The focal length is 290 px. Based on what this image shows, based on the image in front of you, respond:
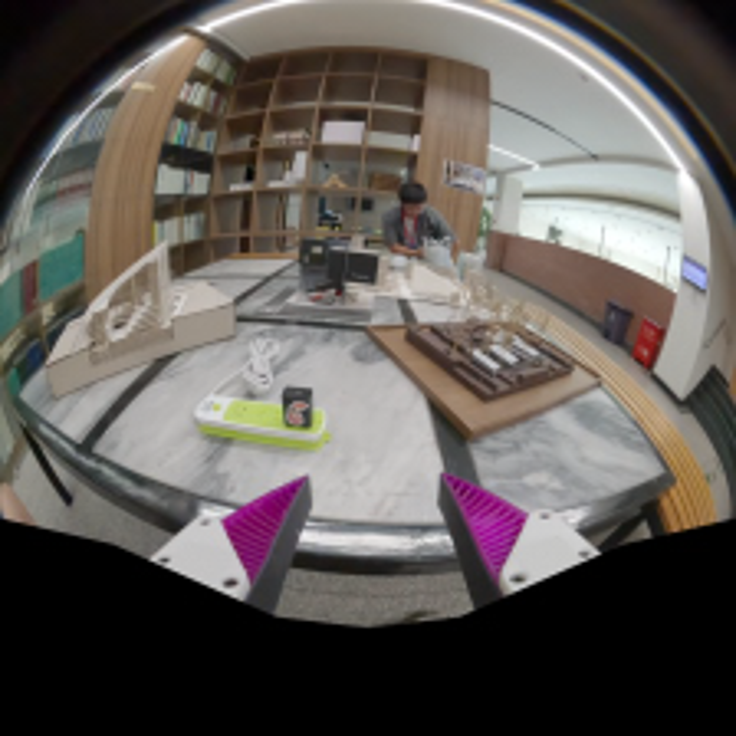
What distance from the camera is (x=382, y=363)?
2.061 feet

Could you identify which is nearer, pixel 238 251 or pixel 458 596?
pixel 458 596

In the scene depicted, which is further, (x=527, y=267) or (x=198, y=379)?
(x=527, y=267)

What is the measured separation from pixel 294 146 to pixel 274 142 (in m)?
0.271

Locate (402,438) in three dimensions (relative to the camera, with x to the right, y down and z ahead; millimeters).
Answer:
(51, 107, 424)

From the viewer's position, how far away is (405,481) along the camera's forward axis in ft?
1.150

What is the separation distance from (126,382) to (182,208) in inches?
101.69

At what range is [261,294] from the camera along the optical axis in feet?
3.327

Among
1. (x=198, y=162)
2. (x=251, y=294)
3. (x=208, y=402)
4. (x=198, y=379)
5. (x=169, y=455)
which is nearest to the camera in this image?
(x=169, y=455)

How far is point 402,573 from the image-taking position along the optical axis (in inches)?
10.13

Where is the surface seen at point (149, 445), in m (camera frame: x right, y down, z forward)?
(-0.328, 0.117, 0.323)

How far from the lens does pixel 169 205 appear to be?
1965mm

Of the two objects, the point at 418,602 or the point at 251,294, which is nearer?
the point at 418,602

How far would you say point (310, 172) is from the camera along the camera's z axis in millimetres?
2439

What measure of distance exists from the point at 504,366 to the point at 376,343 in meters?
0.312

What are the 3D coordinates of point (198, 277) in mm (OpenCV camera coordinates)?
(-891, -472, 1264)

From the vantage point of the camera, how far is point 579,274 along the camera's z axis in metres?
4.103

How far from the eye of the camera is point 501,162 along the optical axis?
5.128 metres

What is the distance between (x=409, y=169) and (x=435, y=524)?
3533mm

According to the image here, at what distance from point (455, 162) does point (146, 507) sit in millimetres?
3270

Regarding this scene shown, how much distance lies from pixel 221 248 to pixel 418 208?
7.999 ft

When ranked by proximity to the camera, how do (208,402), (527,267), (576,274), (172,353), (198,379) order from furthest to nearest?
1. (527,267)
2. (576,274)
3. (172,353)
4. (198,379)
5. (208,402)

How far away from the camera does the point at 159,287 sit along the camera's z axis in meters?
0.481
